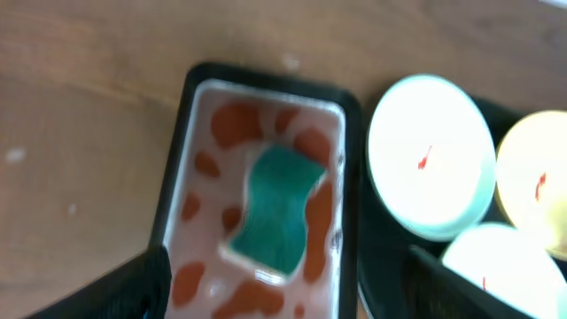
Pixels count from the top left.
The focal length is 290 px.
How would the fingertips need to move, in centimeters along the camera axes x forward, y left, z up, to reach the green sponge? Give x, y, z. 16.8, 1.3, -4.0
